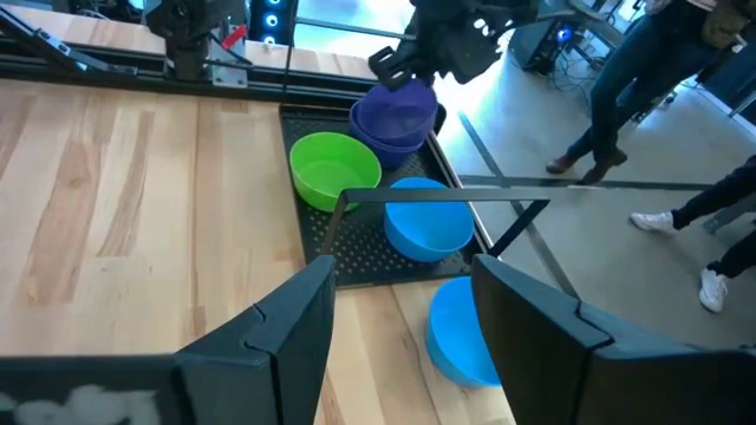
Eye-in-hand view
Tell me whether the bright blue bowl near [463, 331] is above or below the gripper axis in the wrist view, and how far.
Down by 0.229 m
What's the left-right separation from the fingertips to the lime green mini bowl near [334, 163]?
Left by 0.070 m
How far sideways must you move the gripper to be aligned with the bright blue bowl near [463, 331]?
Right by 0.089 m
How far forward is the bright blue bowl near [463, 331], measured from the fingertips along where the gripper points?
About 0.268 m
